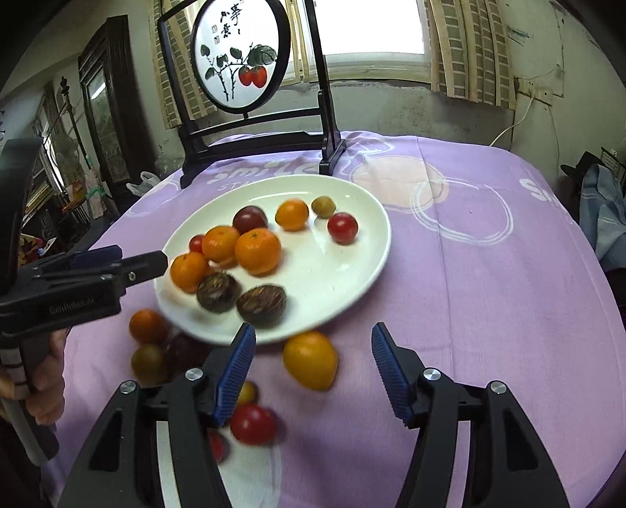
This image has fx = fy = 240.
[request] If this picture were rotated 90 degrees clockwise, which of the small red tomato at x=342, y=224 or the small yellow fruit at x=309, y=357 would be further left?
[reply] the small yellow fruit
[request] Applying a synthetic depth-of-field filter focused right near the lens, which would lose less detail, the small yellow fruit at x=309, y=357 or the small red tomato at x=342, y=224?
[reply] the small yellow fruit
